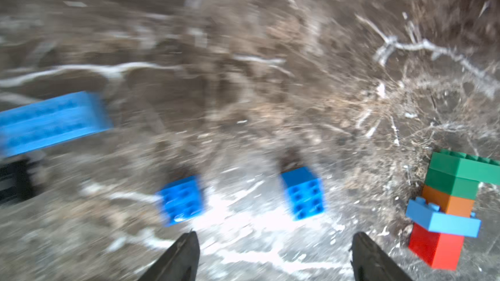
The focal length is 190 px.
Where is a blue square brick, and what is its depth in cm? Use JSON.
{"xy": [303, 184], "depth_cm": 17.1}
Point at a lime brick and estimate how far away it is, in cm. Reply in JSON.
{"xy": [464, 166], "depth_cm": 20.2}
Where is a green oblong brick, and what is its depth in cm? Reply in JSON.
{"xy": [461, 187], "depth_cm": 20.4}
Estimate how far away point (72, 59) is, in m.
0.168
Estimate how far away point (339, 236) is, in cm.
22.5
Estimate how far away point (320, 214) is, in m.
0.218
